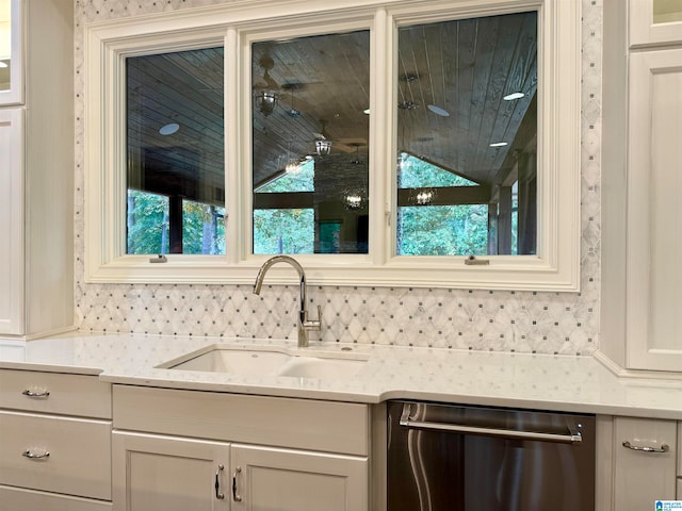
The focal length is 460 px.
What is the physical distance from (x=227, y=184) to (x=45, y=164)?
32.4 inches

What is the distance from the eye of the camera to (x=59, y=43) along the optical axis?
215cm

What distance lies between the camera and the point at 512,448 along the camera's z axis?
1242 mm

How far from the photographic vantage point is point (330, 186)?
204 cm

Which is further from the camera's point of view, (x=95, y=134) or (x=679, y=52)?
(x=95, y=134)

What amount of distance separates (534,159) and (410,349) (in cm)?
91

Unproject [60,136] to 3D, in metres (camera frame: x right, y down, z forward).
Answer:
(-1.33, -0.56, 2.16)

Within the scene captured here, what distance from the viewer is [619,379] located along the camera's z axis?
4.66 ft

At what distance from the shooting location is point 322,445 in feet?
4.32

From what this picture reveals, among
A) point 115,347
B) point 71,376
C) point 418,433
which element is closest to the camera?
point 418,433

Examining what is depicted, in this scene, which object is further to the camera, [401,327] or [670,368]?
[401,327]

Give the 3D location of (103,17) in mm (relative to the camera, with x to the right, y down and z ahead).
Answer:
(-1149, -1154, 2213)

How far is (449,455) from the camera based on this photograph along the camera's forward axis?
1276 mm

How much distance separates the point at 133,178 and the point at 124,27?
0.72m

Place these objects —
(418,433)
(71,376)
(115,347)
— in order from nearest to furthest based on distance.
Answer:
1. (418,433)
2. (71,376)
3. (115,347)

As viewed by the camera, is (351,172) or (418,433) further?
(351,172)

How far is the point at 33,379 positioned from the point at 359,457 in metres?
1.19

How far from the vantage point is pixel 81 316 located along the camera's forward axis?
7.40 feet

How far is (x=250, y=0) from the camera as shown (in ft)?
6.66

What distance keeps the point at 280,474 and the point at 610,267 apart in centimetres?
128

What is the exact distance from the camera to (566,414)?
1.22m

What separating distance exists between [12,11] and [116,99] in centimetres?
51

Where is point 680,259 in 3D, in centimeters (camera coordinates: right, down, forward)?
(103, 1, 139)
